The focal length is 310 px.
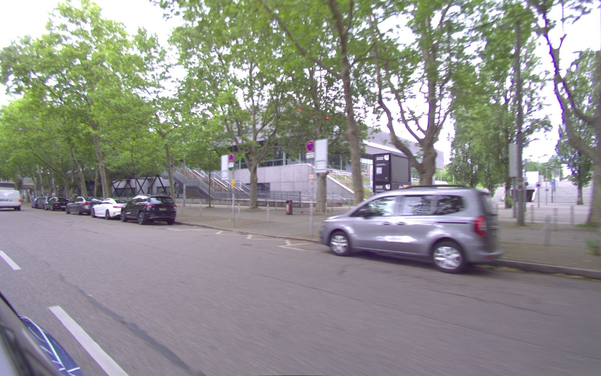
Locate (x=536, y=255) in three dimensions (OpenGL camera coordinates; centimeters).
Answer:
(597, -165, -776)

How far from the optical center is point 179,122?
20823 mm

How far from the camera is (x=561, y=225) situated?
13811mm

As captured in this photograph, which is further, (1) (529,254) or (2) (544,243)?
(2) (544,243)

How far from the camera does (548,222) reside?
9.25 metres

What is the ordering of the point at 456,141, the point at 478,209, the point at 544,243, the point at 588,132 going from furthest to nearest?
the point at 588,132
the point at 456,141
the point at 544,243
the point at 478,209

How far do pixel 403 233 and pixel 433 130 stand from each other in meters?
11.2

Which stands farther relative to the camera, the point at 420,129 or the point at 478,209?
the point at 420,129

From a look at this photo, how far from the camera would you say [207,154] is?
3489 centimetres

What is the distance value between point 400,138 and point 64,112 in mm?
33064

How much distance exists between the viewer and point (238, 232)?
13.7 metres

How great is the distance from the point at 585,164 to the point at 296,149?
53170 millimetres

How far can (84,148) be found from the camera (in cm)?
3330

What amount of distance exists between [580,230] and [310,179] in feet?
117

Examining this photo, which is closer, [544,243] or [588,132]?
[544,243]

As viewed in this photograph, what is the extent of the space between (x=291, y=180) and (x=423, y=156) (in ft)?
107

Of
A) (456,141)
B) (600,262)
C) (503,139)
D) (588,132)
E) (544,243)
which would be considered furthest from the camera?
(588,132)

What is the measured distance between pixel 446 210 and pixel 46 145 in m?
48.0

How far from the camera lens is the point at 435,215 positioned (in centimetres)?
673

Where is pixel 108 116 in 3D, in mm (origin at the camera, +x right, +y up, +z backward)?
(-12283, 4465, -20462)

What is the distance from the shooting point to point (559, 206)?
12.6m

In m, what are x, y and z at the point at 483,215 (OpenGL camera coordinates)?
(3.74, -0.55, -6.23)

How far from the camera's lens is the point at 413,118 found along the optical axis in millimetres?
20776
